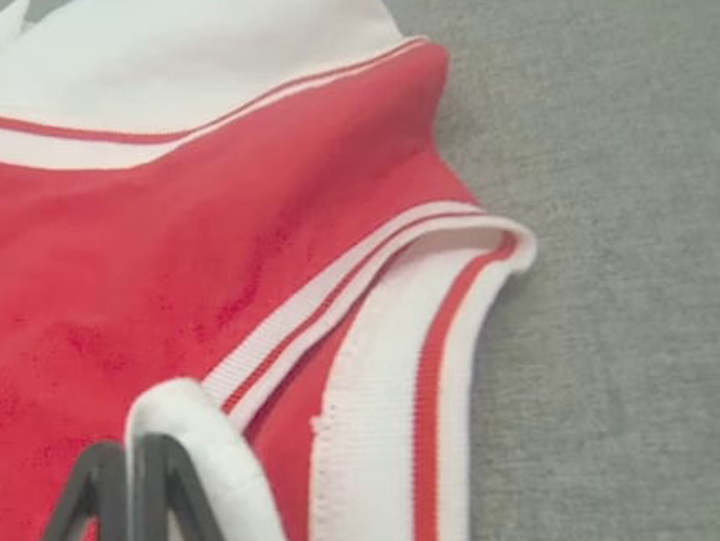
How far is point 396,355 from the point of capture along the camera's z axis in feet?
0.445

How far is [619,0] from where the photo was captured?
0.224 metres

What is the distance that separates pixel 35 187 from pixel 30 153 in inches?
0.49

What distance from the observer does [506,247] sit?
0.158 meters

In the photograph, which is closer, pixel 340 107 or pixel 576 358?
pixel 576 358

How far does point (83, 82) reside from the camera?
0.714ft

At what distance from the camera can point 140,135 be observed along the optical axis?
8.11 inches

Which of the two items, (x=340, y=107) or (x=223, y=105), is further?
(x=223, y=105)

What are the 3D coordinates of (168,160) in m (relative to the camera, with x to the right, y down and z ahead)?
(-0.044, -0.026, 0.195)

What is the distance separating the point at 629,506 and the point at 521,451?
16 mm

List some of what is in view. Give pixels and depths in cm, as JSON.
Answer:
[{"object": "striped collar", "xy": [388, 390], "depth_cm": 13.1}]

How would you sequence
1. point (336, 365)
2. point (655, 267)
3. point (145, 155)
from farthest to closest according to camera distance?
point (145, 155) → point (655, 267) → point (336, 365)

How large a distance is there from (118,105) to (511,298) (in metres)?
0.113

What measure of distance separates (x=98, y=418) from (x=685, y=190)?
0.369ft

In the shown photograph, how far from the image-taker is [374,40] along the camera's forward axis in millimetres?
210

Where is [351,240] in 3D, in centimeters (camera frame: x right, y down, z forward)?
(-0.2, -0.6, 16.5)

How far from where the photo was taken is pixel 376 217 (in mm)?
168

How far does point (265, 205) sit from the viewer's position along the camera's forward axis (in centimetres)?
16.7
